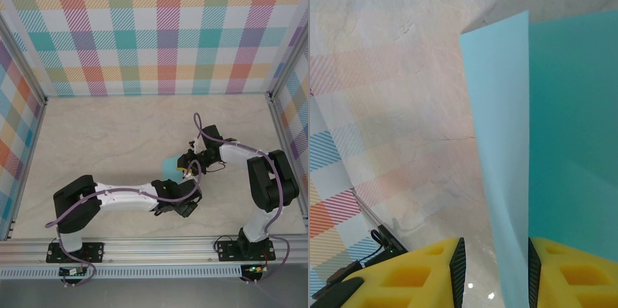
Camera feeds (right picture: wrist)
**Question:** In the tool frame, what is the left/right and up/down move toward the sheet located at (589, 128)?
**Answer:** Right: 1.5 inches, up: 1.5 inches.

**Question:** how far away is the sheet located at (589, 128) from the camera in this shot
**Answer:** Approximately 4.0 inches.

